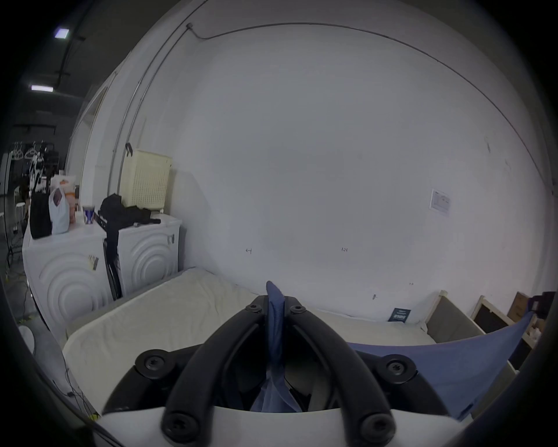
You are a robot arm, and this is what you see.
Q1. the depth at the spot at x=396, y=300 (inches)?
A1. ~37.6 inches

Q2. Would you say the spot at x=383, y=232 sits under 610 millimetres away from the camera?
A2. no

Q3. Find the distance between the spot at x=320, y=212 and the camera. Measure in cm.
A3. ~104.2 centimetres

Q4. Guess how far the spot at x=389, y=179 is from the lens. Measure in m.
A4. ~0.907 metres

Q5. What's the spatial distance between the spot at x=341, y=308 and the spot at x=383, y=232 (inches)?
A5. ~24.3 inches

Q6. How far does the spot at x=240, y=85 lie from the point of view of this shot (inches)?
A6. ~42.0 inches

